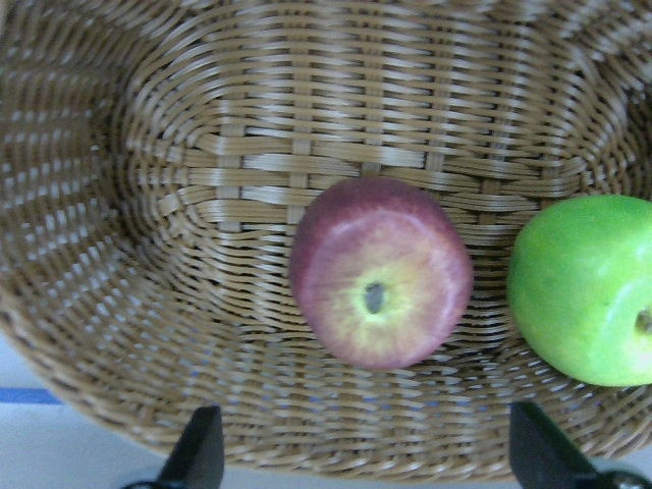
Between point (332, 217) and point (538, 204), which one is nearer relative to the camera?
point (332, 217)

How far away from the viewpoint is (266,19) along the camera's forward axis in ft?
0.690

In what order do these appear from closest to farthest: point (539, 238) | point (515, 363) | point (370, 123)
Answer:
point (539, 238), point (370, 123), point (515, 363)

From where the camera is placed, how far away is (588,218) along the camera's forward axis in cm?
19.2

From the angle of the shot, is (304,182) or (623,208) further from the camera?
(304,182)

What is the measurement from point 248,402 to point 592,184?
0.669 ft

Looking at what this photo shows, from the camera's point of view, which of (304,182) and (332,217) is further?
(304,182)

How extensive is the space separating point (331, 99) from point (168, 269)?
0.118m

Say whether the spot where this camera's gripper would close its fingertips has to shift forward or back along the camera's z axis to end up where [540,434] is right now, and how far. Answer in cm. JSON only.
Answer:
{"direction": "back", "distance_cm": 3.6}

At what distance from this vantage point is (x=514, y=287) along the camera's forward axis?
0.212m

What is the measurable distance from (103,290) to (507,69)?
21.7 cm

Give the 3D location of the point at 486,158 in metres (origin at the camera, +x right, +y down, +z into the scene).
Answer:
(0.078, -0.043, 0.235)

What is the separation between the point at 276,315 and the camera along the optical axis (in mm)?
251

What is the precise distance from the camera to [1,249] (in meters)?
0.179

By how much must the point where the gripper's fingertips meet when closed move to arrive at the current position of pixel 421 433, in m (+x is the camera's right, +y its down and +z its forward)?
(0.033, 0.034, 0.070)

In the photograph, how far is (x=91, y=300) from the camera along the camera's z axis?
21.4cm

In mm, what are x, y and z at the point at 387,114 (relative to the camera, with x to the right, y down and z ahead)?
(28, -61, 224)

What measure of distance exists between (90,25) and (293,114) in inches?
3.53

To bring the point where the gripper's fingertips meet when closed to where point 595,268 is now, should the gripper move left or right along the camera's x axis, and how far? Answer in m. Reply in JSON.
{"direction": "right", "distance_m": 0.091}

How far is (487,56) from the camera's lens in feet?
0.729

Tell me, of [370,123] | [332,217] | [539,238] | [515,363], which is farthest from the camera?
[515,363]

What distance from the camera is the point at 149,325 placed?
231mm

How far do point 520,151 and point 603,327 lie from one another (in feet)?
0.310

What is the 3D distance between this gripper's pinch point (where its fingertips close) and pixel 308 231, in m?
0.070

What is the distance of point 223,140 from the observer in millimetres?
223

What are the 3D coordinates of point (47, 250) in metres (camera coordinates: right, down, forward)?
(-0.118, 0.002, 0.199)

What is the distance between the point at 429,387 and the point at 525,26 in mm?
183
